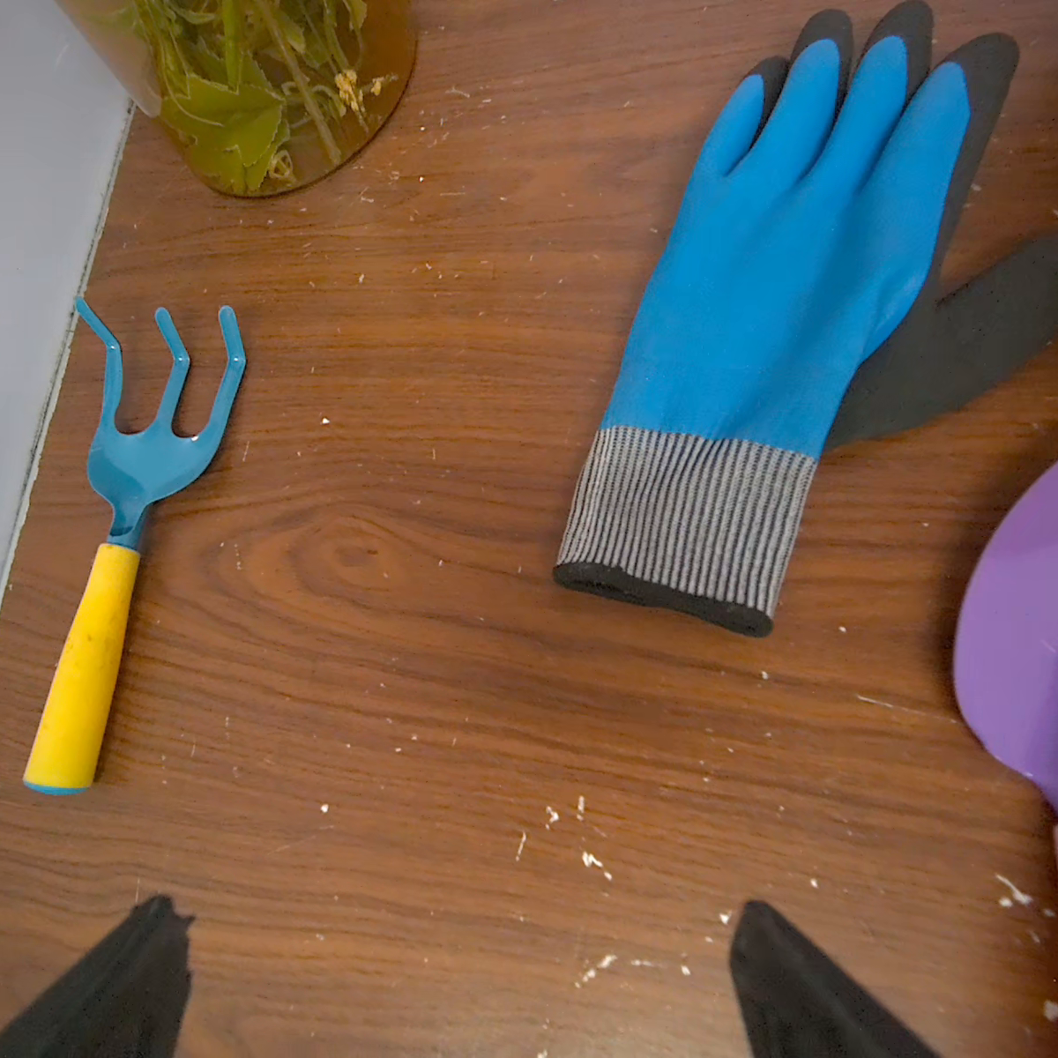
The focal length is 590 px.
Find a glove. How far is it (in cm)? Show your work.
Position in the image: (790, 274)
Endpoints: (732, 631), (967, 43)
Span in pixels = sqrt((967 - 732)^2 + (631 - 43)^2) = 633 px
Real span: about 22.3 cm
Distance = focal length * real span / span in pixels = 590 * 22.3 / 633 = 20.8 cm
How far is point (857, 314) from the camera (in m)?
0.202
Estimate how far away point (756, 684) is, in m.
0.210
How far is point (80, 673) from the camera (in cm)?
26.2
